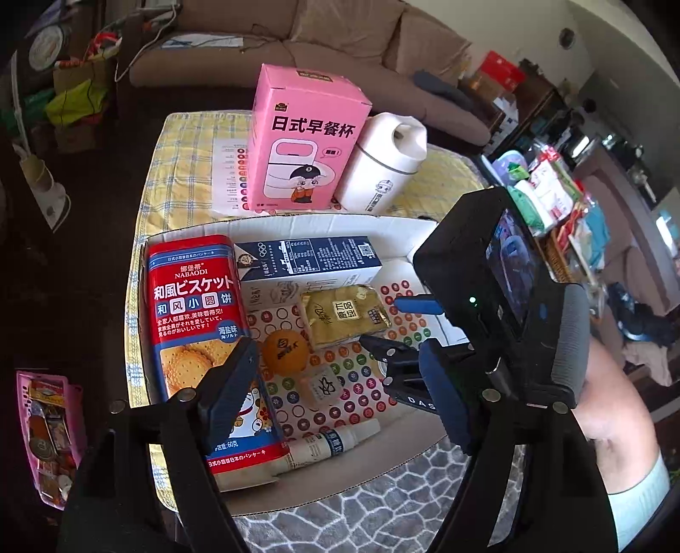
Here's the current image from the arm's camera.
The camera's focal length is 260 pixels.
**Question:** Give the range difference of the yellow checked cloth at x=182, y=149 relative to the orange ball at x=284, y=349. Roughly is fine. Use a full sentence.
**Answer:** The additional distance from the camera to the yellow checked cloth at x=182, y=149, beyond the orange ball at x=284, y=349, is 11 centimeters.

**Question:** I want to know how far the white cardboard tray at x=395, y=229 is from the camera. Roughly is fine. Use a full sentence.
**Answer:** In this image, the depth of the white cardboard tray at x=395, y=229 is roughly 28 centimeters.

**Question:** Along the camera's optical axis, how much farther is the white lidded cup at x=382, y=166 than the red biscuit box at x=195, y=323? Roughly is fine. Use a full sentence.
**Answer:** Relative to the red biscuit box at x=195, y=323, the white lidded cup at x=382, y=166 is further back by 14 centimeters.

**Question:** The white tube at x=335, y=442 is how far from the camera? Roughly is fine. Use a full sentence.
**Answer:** The range from the camera to the white tube at x=335, y=442 is 18 centimeters.

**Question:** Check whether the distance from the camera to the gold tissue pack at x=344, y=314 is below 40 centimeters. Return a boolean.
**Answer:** True

